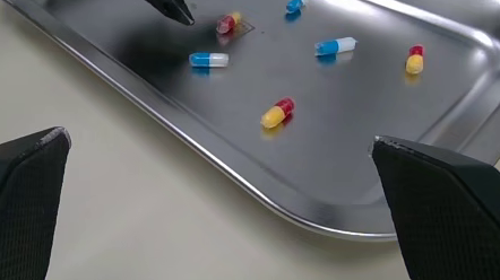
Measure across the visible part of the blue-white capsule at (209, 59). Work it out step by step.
True span ≈ 2.2 cm
Endpoints: (189, 59), (227, 59)
Apparent span = 227 − 189 = 38 px
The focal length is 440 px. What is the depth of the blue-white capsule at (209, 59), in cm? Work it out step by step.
Depth = focal length × true span / apparent span = 440 × 2.2 / 38 = 25.5 cm
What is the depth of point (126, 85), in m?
0.215
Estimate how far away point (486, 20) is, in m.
0.254
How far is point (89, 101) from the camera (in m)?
0.243
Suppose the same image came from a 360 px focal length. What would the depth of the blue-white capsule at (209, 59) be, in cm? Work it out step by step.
Depth = focal length × true span / apparent span = 360 × 2.2 / 38 = 20.8 cm
